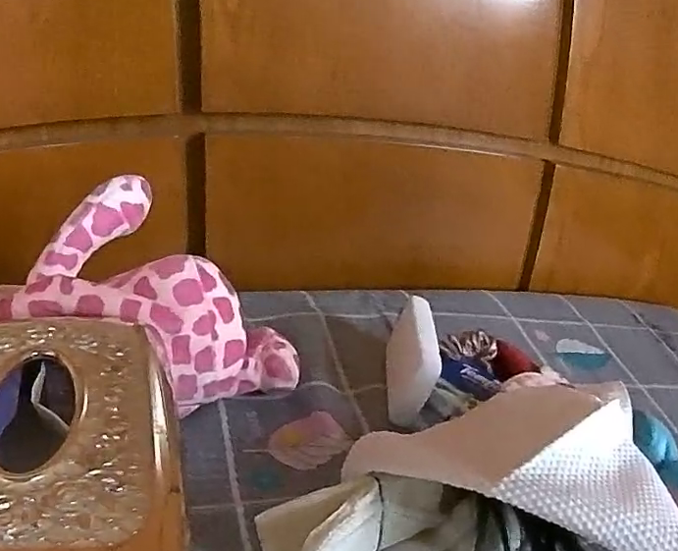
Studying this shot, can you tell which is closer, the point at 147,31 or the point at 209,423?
the point at 209,423

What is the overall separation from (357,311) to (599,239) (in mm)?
371

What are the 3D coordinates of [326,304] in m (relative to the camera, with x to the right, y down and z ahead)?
(-0.012, 0.027, 0.561)

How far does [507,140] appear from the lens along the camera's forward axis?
24.90 inches

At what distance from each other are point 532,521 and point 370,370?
0.211 m

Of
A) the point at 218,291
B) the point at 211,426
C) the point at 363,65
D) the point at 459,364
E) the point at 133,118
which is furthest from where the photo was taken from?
the point at 363,65

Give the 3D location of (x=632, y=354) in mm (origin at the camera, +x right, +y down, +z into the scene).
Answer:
(323, 62, 599)

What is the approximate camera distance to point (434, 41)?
1.839 feet

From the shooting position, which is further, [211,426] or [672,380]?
[672,380]

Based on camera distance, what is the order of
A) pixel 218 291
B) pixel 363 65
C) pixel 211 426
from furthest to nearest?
pixel 363 65 > pixel 211 426 > pixel 218 291

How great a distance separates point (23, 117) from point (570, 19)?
56.1 centimetres

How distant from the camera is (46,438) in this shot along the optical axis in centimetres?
20.8

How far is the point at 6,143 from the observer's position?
46.9 cm

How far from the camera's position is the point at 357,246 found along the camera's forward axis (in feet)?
2.045

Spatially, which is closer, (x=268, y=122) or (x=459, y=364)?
(x=459, y=364)

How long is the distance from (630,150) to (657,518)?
1.813 ft

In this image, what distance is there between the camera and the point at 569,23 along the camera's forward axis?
0.593 meters

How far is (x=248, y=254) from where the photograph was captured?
1.939ft

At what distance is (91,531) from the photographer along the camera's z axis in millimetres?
169

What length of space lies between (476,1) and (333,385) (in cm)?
40.7

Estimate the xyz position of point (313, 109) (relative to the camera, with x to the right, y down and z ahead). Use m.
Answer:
(-0.016, -0.155, 0.552)

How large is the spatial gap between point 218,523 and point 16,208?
0.355m

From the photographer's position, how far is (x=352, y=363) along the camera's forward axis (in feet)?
1.571
